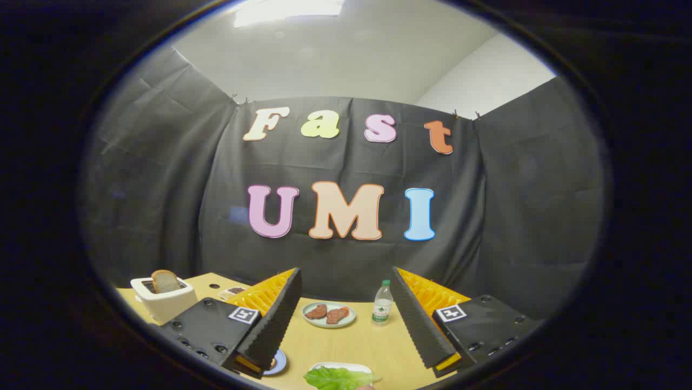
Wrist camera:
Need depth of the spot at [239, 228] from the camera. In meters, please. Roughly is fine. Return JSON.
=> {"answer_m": 0.87}
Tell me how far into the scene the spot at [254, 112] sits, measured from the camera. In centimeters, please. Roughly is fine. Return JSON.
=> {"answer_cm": 102}
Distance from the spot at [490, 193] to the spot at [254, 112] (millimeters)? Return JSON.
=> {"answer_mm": 1758}
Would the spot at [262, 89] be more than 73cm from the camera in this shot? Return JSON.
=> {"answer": true}
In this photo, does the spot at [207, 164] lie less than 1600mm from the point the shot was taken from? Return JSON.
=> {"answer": true}
